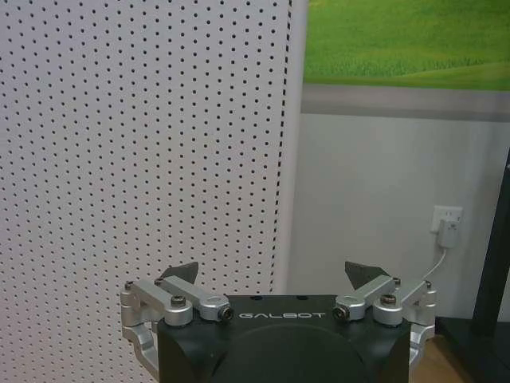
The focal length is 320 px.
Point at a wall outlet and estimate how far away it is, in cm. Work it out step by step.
Location: (449, 213)
Edge pixels: (432, 219), (460, 220)
Apparent size = √((460 - 432)² + (220 - 219)²) = 28 px
True size ≈ 8.2 cm
Distance from the camera = focal length · true size / apparent size = 320 · 8.2 / 28 = 93.7 cm
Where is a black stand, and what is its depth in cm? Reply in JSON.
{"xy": [479, 339], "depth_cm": 89.0}
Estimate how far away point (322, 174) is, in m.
0.98
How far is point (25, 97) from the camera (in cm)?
45.7
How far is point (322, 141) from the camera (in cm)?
96.4
